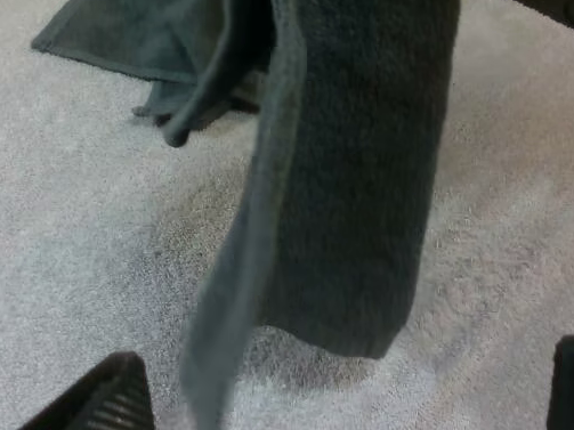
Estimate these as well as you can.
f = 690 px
### Depth of the surface at 378,278 from the viewer? No need to be exact.
Approx. 30 cm.

### Pick the farther one: the surface at 261,341 or the surface at 406,149.
The surface at 261,341.

### How long would a straight line from the surface at 406,149 to the surface at 572,1 be? No need to be exact.
Approx. 104 cm.

### Is the distance from the camera to the surface at 385,261 greater than the distance to the surface at 77,224?
No.

